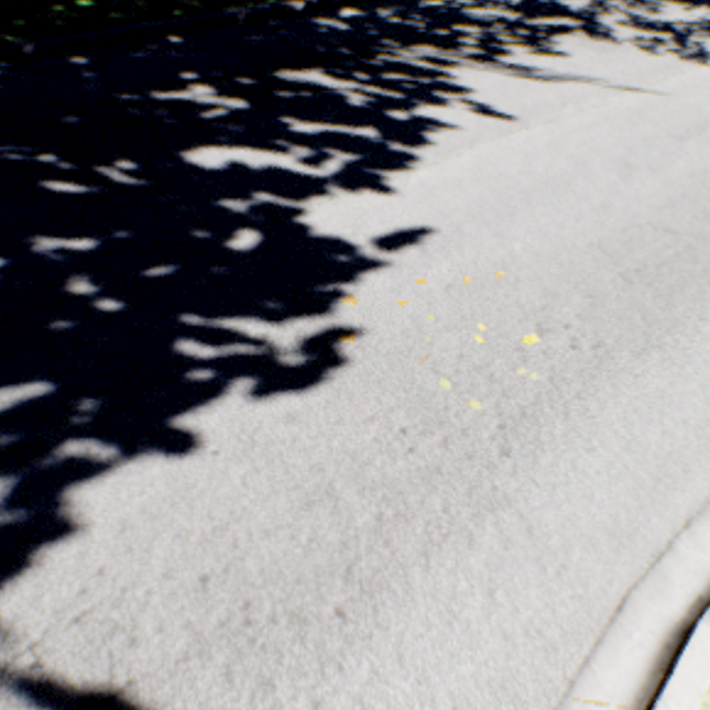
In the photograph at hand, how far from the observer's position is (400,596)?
4.00 metres

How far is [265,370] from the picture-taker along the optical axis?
5.24 m

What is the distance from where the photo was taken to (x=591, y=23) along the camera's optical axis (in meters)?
12.5

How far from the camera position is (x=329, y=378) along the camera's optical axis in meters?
5.25

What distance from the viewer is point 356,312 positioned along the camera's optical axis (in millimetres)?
5856

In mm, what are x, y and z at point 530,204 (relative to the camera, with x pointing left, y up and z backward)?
(-1681, 1435, -7484)

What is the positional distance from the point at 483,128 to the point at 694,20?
23.0 ft

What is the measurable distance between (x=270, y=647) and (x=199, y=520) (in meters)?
0.85

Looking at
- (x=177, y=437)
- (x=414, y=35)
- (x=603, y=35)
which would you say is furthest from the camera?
(x=603, y=35)

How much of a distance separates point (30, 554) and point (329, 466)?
167cm

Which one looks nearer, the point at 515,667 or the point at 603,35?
the point at 515,667

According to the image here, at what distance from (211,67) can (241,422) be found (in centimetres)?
599

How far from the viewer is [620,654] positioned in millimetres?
3876

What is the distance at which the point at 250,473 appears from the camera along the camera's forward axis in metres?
4.53

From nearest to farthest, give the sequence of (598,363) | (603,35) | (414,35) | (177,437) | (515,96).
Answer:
(177,437), (598,363), (515,96), (414,35), (603,35)

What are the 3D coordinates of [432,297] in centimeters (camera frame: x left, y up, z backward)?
(-61, 44, -611)

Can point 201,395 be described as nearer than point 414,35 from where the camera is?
Yes

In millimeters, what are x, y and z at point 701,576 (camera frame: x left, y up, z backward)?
(-1929, -1235, -4312)

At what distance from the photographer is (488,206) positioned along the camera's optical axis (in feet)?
24.1

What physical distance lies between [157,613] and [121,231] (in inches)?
140

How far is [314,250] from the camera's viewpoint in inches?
254

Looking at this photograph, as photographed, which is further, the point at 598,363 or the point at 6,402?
the point at 598,363

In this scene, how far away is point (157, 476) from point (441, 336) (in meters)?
2.32
